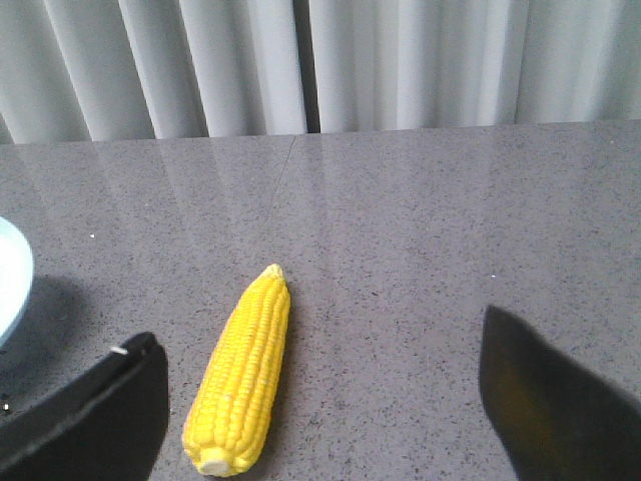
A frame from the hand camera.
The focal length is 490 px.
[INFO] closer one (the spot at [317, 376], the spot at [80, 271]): the spot at [317, 376]
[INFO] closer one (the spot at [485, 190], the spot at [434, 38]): the spot at [485, 190]
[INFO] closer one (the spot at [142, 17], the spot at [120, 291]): the spot at [120, 291]
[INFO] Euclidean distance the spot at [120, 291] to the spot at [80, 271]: 2.5 inches
